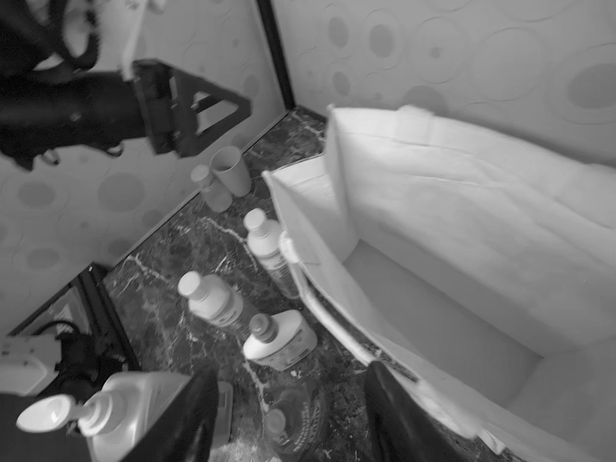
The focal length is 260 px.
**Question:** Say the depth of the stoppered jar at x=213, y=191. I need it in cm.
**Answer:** 60.7 centimetres

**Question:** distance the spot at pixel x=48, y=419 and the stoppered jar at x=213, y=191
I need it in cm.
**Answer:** 47.0 centimetres

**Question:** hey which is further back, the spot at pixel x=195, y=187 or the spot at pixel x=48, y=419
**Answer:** The spot at pixel x=195, y=187

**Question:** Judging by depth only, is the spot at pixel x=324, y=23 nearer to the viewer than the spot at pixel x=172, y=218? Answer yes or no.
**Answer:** Yes

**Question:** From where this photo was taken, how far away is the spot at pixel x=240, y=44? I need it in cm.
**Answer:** 66.0 centimetres

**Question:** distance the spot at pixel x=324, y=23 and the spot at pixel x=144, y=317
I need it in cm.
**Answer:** 73.6 centimetres

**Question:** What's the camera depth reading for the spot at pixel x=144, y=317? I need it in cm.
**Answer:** 55.1 centimetres

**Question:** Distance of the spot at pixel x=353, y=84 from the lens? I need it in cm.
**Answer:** 64.4 centimetres

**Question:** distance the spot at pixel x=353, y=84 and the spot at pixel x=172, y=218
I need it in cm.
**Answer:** 57.0 centimetres

